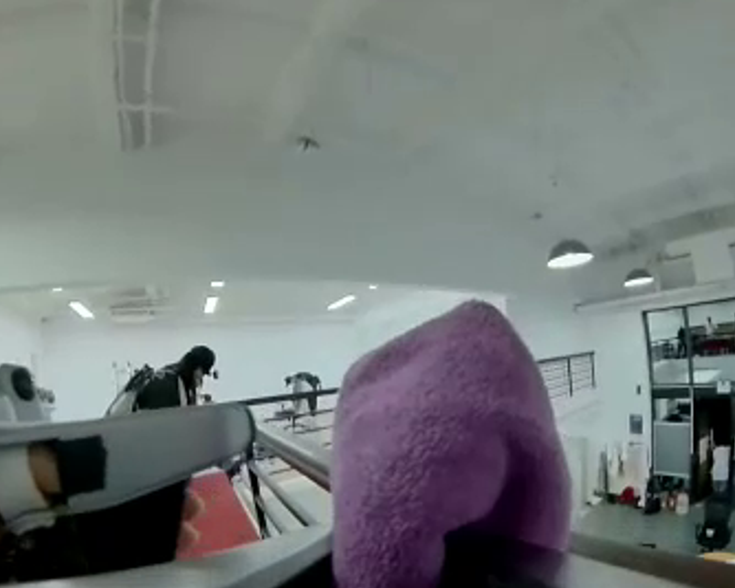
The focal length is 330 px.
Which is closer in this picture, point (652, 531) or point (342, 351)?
point (652, 531)

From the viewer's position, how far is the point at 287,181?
328.6 centimetres

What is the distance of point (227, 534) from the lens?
0.742 metres

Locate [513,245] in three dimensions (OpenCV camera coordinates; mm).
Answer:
(2182, -783, 4793)

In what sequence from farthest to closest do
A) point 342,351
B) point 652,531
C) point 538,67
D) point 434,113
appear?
point 342,351 > point 652,531 > point 434,113 > point 538,67

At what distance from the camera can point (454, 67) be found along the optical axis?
8.419 feet

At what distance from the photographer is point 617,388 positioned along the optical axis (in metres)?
5.726

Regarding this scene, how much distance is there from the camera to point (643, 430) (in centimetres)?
508.7

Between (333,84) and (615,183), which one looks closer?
(333,84)

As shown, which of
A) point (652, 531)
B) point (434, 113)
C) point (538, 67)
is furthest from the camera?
point (652, 531)

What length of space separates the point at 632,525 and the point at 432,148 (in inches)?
286.55

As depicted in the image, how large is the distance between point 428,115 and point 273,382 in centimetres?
639.3

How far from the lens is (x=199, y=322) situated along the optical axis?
7130 millimetres

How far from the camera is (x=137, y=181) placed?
2716 millimetres

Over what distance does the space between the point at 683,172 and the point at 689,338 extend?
369.1 centimetres

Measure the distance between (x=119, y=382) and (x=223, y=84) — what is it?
6.301 metres

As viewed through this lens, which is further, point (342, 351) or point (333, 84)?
point (342, 351)

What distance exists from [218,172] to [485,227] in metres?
3.289

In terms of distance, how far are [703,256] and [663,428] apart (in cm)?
375.3

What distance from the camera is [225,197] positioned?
306.1 cm

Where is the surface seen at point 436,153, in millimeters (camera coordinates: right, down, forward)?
(732, -1564, 3578)

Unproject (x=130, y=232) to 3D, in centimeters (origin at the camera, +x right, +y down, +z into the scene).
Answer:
(-208.8, -60.9, 270.6)

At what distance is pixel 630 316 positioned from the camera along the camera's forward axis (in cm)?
577.5
